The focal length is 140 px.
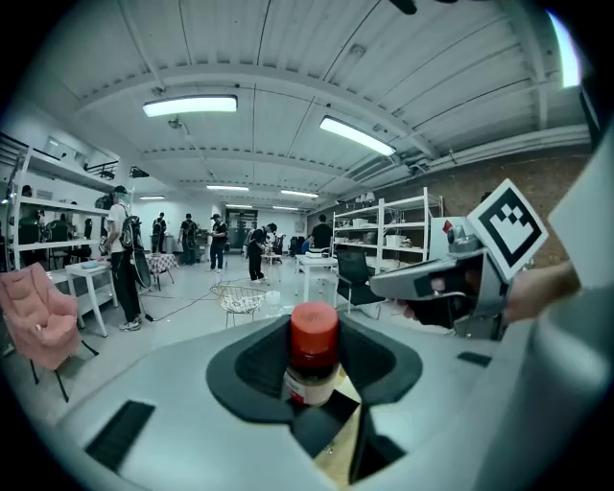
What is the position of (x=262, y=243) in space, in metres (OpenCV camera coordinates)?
(-1.042, -0.061, 3.143)

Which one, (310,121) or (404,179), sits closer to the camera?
(310,121)

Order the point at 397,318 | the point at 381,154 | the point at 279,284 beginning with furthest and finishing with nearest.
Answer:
the point at 279,284
the point at 381,154
the point at 397,318

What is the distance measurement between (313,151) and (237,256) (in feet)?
16.654

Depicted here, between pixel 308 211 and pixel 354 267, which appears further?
pixel 308 211

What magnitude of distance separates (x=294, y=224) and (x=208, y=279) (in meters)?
3.588

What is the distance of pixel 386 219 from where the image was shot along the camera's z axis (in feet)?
11.139

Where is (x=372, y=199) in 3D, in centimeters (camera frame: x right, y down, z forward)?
(150.8, -109.4, 320.4)

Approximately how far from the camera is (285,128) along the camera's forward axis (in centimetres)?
205.5

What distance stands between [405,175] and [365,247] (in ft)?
7.148

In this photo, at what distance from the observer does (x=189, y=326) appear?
1.408 meters

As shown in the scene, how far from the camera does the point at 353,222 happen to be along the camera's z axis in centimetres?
382.0

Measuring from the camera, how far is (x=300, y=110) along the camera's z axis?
1.648 meters

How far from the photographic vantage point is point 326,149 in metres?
2.634

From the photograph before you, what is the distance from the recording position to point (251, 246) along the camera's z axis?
3.080 m

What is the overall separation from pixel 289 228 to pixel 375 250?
3.363m

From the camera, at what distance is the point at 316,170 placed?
3257 mm
